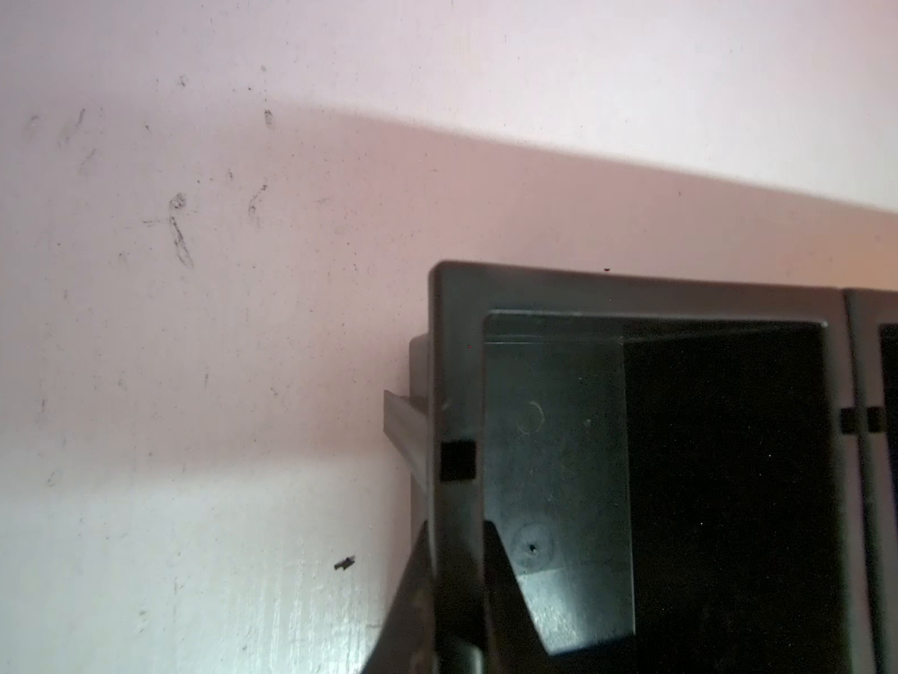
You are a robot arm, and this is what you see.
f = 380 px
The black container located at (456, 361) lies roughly 0.050 meters from the fingertips.
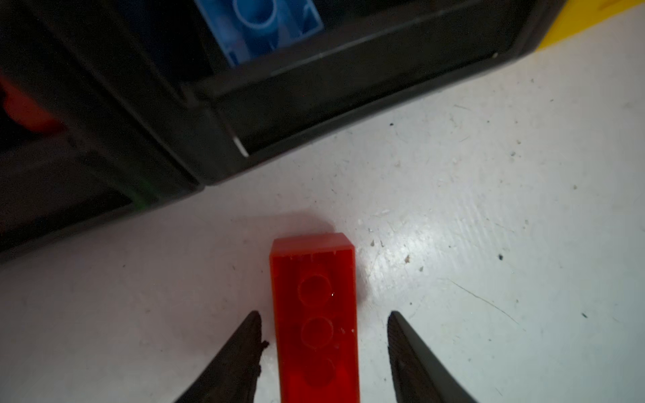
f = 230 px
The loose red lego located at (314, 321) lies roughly 0.008 meters from the fingertips.
